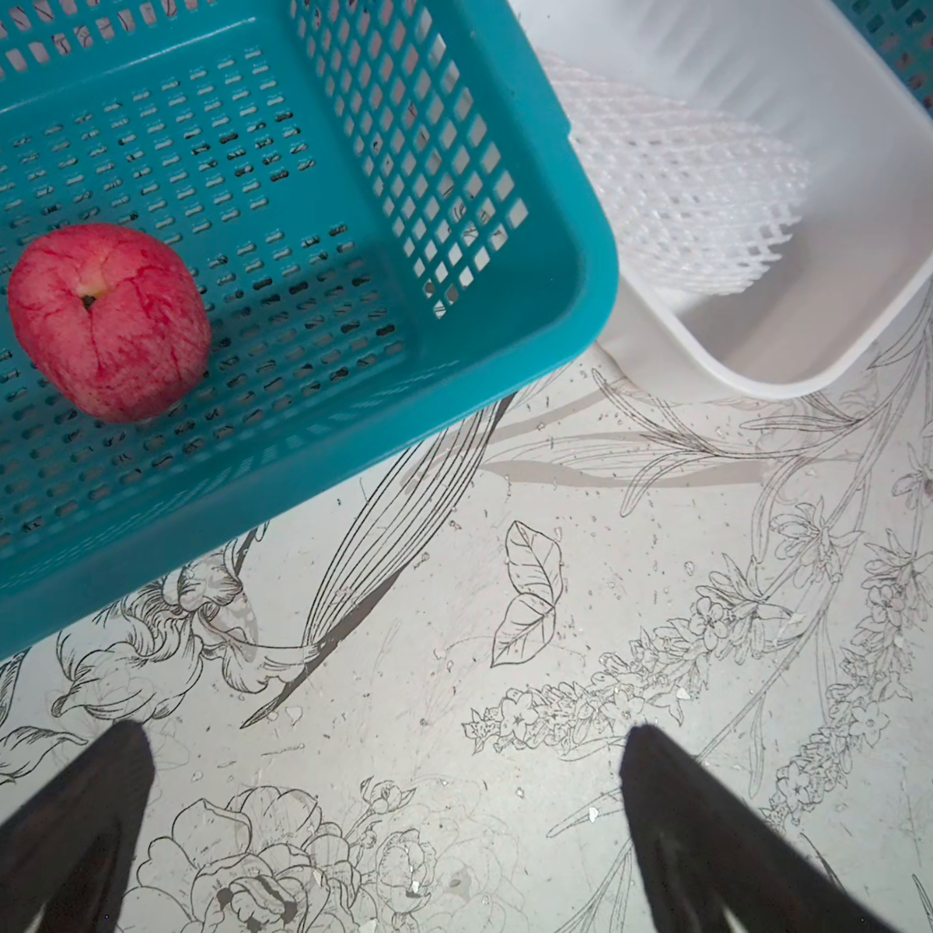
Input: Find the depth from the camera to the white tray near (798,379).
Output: 21.6 cm
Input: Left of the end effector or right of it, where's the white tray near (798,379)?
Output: right
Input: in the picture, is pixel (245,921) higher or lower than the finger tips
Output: lower
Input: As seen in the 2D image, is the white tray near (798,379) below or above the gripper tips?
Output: above
